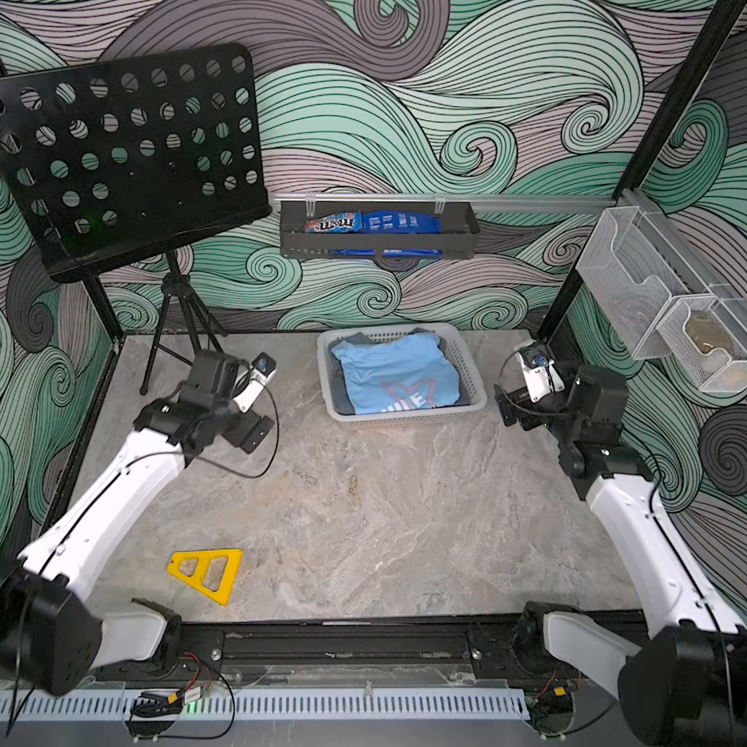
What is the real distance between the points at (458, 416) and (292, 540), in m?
0.444
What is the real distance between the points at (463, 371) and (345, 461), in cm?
34.6
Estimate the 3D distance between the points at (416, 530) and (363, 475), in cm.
15.2
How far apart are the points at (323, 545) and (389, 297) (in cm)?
65.2
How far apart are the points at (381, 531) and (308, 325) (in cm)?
59.9
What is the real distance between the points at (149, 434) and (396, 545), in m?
0.555
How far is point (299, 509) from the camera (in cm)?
91.5
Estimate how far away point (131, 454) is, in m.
0.507
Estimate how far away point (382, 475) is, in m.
0.968
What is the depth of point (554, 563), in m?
0.851
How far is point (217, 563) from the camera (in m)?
0.850
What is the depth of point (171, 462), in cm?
52.1
